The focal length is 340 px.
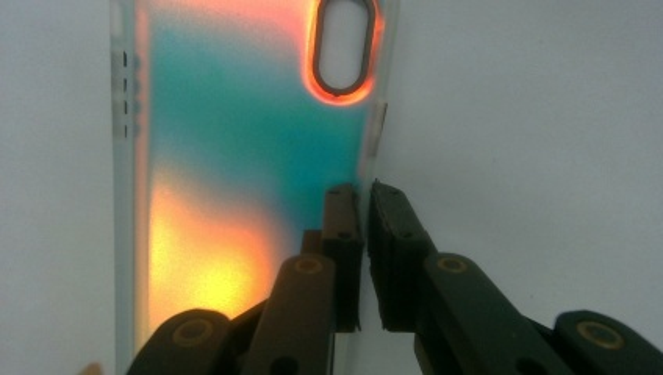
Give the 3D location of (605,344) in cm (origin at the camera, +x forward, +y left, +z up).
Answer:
(5.3, -4.3, -2.5)

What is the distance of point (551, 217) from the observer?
0.480 ft

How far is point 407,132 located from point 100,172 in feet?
0.39

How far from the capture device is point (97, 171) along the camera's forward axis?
13.0 cm

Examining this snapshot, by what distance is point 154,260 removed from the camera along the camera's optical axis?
0.420 ft

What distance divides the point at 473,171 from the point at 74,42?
0.508 ft

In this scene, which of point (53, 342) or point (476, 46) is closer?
point (476, 46)

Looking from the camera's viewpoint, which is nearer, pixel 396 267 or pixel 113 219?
pixel 396 267

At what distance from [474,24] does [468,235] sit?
3.30 inches

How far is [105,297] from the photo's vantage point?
14.7cm

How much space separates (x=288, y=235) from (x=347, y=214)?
0.145ft

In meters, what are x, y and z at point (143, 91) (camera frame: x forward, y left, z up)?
(0.124, 0.069, 0.035)

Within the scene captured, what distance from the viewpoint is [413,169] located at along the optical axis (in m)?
0.14

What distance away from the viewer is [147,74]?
12.2cm

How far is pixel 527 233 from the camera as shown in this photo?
0.15 metres

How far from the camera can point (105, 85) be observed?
12.2 cm

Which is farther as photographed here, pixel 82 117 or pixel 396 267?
pixel 82 117

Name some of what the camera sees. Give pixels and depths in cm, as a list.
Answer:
- phone case (250, 157): 11.3 cm
